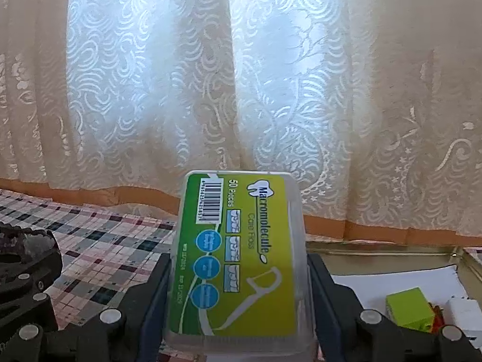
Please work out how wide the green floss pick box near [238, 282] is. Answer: 1.9 inches.
